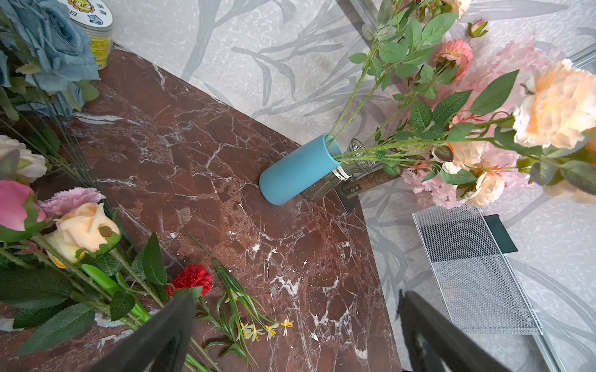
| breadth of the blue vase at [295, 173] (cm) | 8.4 |
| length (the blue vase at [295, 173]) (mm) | 219 |
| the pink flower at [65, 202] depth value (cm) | 24.6 |
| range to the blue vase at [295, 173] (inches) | 18.7 |
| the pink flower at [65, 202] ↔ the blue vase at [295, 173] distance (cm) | 35.7 |
